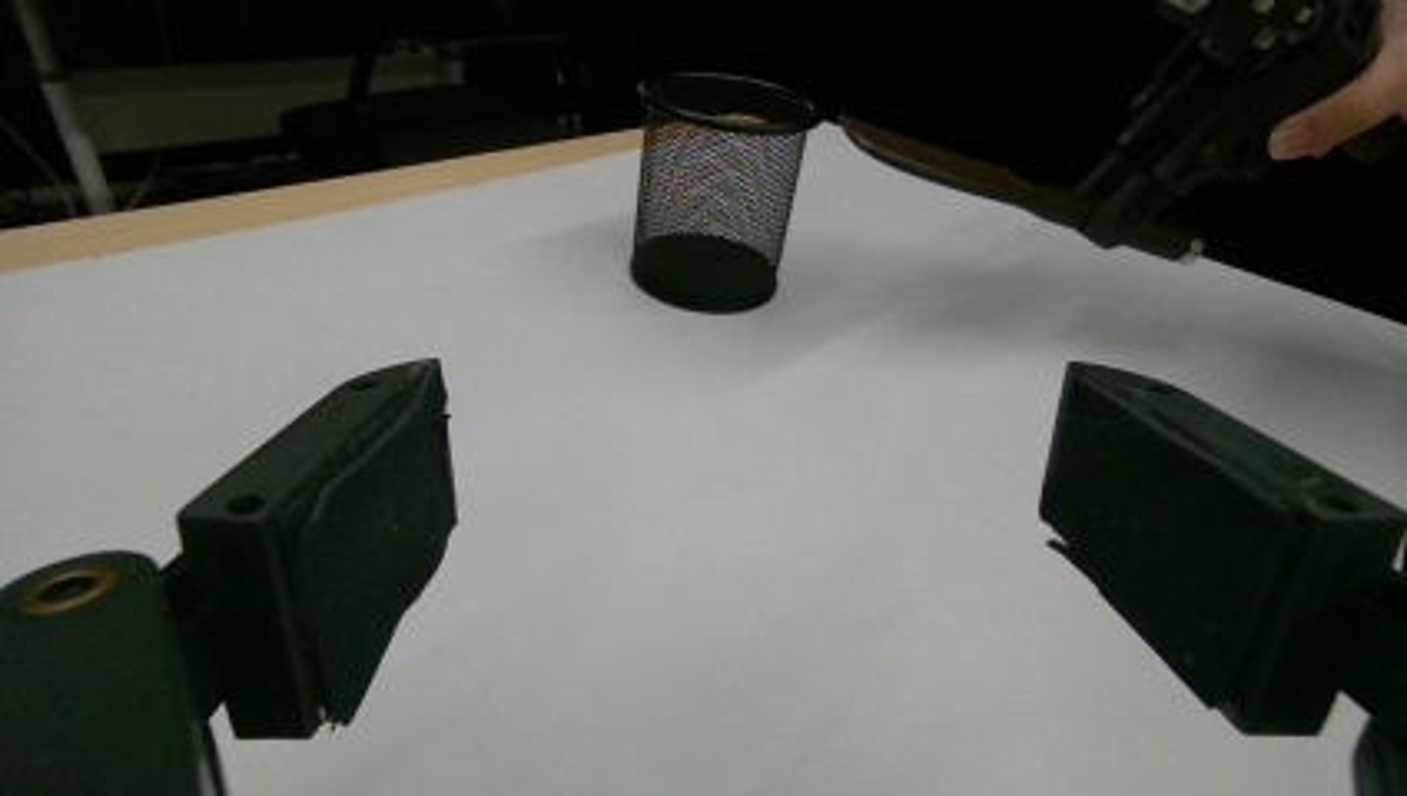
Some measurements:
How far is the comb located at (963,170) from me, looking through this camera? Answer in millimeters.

366 millimeters

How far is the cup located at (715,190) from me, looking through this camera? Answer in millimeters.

336 millimeters

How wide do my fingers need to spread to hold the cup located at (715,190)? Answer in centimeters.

7.5 centimeters

